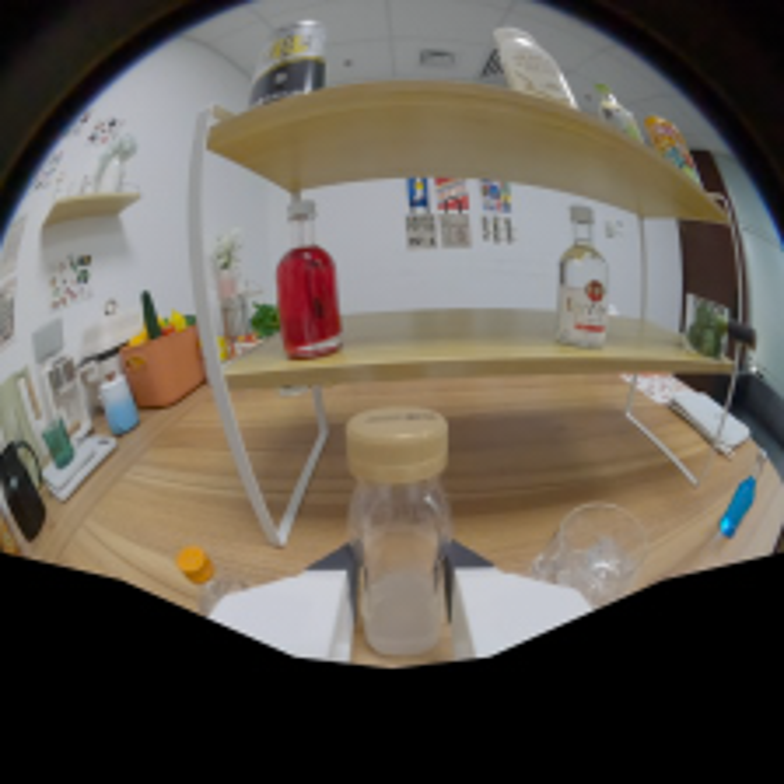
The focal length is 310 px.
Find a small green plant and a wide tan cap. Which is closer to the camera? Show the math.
Small green plant: pixel (264, 320), depth ≈ 127.7 cm
Wide tan cap: pixel (397, 442), depth ≈ 8.9 cm
Depths: 8.9 < 127.7
Closer to the camera: wide tan cap
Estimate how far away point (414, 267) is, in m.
1.839
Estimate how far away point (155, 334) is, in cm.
47.5
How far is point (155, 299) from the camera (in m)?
0.831
